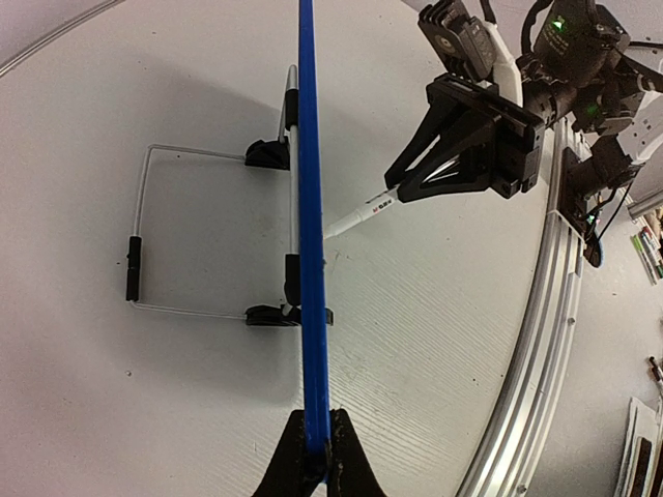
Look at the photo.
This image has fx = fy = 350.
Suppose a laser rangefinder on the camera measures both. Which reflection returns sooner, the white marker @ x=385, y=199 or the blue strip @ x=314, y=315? the blue strip
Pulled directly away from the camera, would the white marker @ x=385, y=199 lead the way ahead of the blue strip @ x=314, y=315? yes
